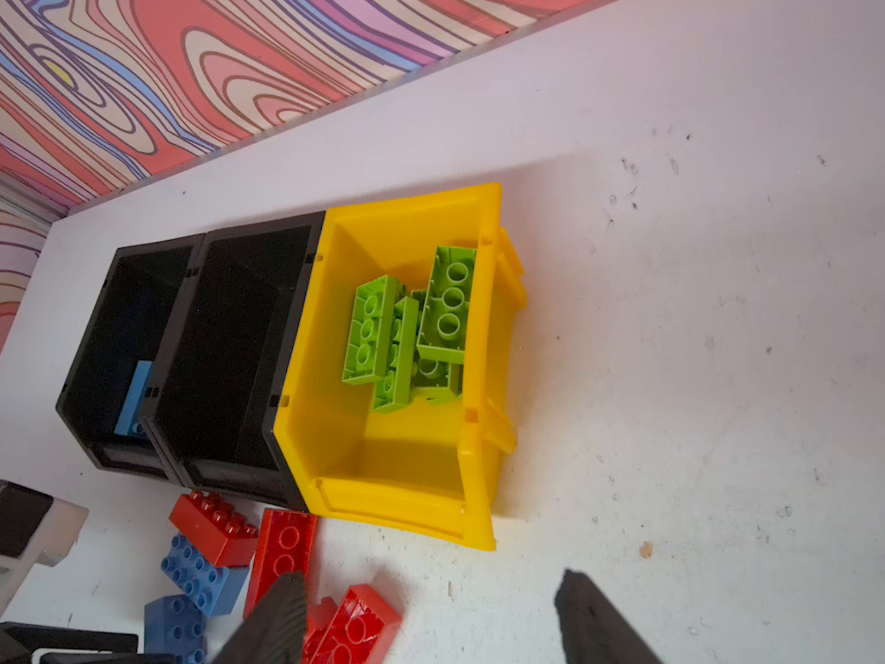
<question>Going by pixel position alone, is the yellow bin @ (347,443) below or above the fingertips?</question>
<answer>In the photo, the yellow bin @ (347,443) is above the fingertips.</answer>
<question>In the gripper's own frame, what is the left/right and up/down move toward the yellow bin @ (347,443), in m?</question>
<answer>You'd move 0.059 m to the left and 0.096 m down.</answer>
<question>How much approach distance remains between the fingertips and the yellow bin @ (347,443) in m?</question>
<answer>0.172 m or so.</answer>
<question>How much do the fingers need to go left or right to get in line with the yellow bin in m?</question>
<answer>Around 0.059 m to the left.</answer>
